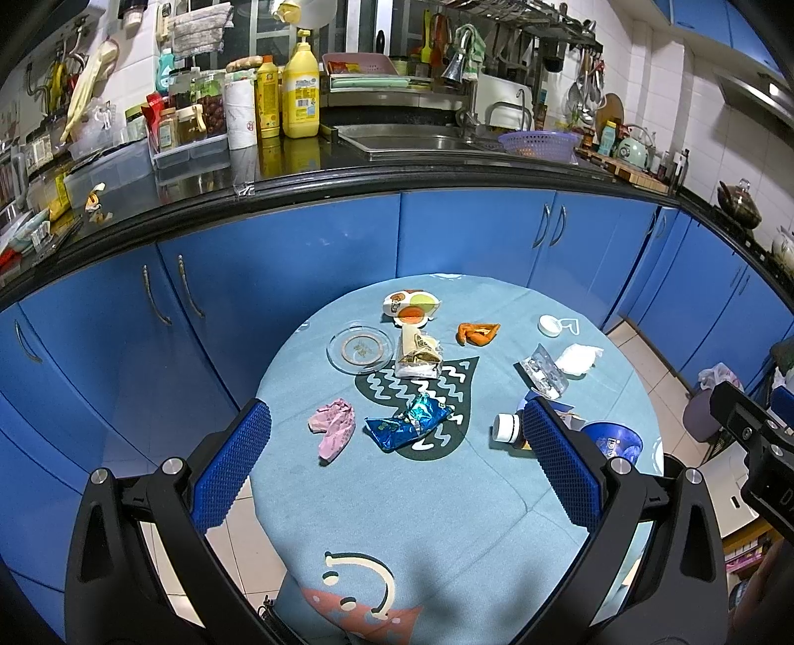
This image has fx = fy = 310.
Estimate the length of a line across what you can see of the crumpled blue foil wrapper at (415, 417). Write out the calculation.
Physical size ≈ 8.5 cm
Endpoints: (372, 439), (444, 404)
Size in pixels = √((444 − 372)² + (439 − 404)²) = 80 px
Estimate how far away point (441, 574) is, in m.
0.199
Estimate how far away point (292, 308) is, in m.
0.491
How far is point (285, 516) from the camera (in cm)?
23.3
